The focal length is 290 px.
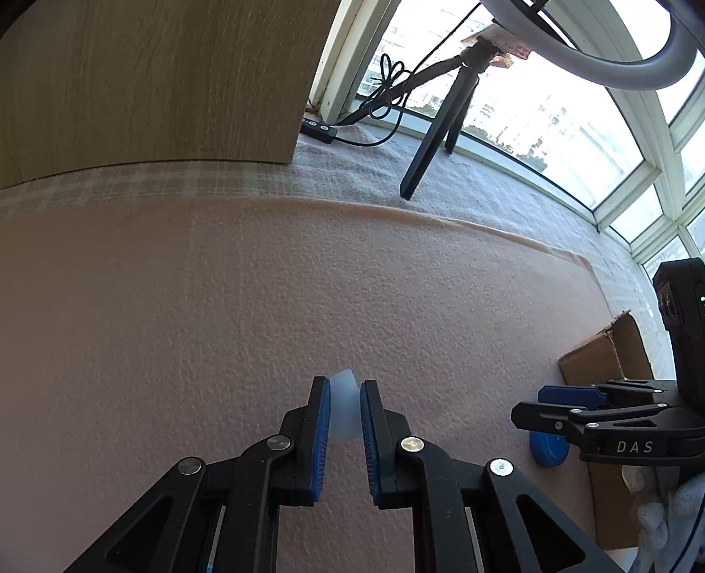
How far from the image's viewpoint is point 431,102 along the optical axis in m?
0.372

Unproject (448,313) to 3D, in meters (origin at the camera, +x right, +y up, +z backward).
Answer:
(0.071, -0.019, -0.208)

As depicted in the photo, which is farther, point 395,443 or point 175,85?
point 175,85

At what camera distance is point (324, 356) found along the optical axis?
0.512 ft

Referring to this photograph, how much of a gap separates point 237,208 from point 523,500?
0.714 feet

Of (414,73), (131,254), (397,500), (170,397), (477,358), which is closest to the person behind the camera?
(397,500)

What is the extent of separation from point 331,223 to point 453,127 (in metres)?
0.265

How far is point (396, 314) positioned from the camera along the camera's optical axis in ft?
0.623

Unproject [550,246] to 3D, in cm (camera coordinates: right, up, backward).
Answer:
(30.2, 6.7, -37.0)

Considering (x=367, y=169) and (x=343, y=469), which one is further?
(x=367, y=169)

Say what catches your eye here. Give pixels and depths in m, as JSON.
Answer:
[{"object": "pink fleece cloth", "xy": [201, 295], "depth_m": 0.149}]

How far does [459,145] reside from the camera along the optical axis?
41.0 cm

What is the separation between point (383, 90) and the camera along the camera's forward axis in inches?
10.61

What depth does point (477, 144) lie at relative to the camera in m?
0.439

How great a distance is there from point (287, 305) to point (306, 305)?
0.011 metres

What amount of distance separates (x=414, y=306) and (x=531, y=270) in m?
0.198

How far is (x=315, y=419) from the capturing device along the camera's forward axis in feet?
0.284

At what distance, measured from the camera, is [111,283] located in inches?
5.09
